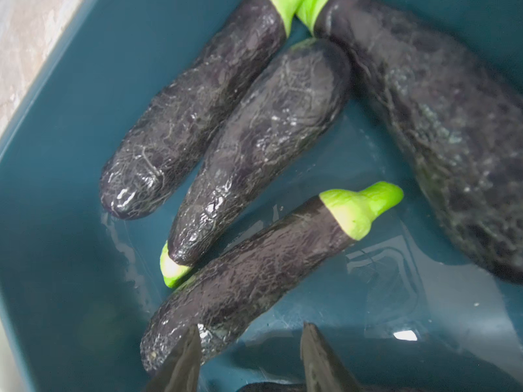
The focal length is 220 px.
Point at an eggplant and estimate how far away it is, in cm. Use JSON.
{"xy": [290, 106], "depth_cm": 9.6}
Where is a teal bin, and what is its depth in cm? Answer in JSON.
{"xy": [78, 287], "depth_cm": 13.9}
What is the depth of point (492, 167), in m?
0.074
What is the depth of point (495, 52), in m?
0.081
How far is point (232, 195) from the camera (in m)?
0.113
